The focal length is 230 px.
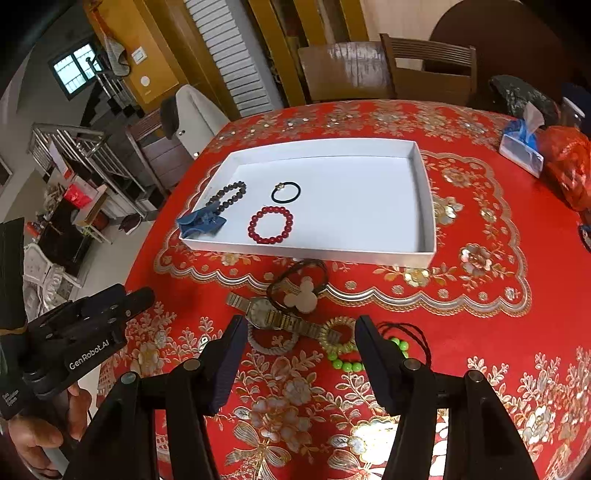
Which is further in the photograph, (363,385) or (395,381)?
(363,385)

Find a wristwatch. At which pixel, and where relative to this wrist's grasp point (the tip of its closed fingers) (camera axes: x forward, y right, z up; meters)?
[275,314], offset (0.098, -0.024, -0.017)

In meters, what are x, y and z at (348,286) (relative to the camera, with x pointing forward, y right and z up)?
(0.239, 0.054, -0.026)

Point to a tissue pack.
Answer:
[523, 146]

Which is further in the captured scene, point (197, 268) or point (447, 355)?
point (197, 268)

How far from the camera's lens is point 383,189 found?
0.291 meters

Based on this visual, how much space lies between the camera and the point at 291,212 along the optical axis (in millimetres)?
309

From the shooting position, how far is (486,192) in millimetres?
245

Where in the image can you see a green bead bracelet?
(349, 360)

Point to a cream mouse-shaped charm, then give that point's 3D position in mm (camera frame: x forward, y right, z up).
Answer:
(304,301), at (236, 7, -41)

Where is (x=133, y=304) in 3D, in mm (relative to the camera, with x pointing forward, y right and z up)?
(147, -133, -34)

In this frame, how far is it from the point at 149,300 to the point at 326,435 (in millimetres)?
204

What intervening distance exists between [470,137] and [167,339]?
645 millimetres

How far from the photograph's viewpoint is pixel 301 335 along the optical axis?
0.226 meters

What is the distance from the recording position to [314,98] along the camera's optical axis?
2.667ft

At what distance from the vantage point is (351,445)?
0.157m

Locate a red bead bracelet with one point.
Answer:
[270,225]

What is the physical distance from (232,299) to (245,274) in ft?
0.119

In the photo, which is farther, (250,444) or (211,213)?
(211,213)

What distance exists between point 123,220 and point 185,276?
2.546 meters

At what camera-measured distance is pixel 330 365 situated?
0.668 ft

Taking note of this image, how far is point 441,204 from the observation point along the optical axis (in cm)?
25.7

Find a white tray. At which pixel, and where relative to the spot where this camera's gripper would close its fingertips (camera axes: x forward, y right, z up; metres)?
(425,192), offset (0.114, 0.158, 0.124)
